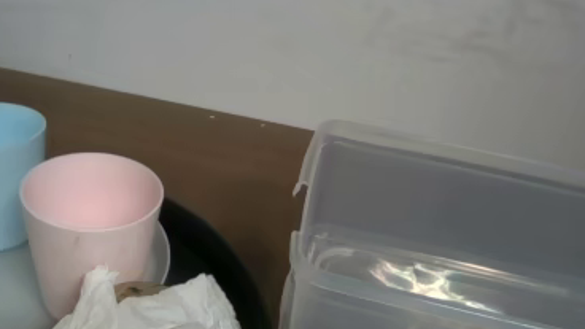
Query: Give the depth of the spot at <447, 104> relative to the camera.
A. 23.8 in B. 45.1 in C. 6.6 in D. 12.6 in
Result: A.
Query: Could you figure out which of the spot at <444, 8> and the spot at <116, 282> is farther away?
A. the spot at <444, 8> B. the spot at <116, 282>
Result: A.
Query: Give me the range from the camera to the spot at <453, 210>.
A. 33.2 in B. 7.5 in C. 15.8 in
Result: C.
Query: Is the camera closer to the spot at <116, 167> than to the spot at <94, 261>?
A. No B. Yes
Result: A.
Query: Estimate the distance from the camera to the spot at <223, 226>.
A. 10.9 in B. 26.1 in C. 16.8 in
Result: C.
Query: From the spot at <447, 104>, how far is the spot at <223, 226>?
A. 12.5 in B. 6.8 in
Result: A.
